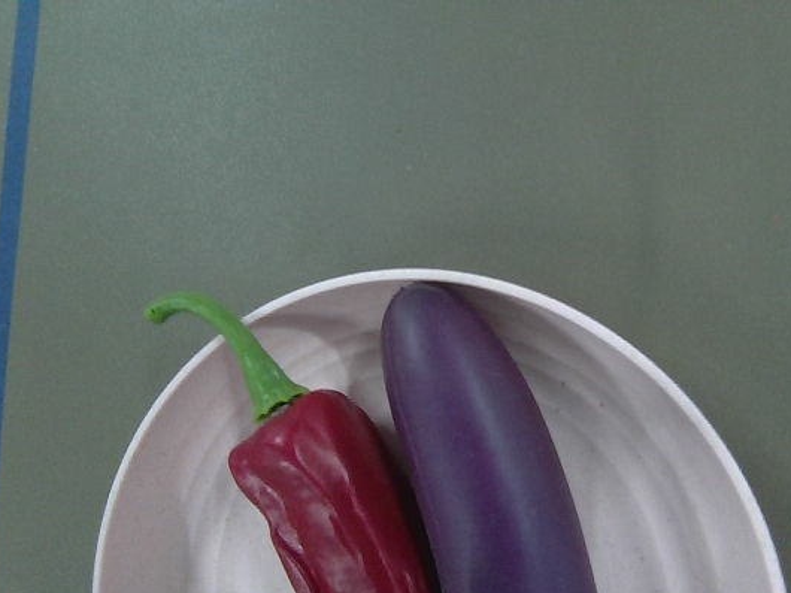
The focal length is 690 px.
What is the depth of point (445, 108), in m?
0.219
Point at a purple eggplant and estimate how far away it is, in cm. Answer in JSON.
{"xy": [488, 481], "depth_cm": 17.1}
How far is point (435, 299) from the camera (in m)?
0.184
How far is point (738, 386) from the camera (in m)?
0.197
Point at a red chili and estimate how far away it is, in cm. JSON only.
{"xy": [312, 469], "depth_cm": 18.0}
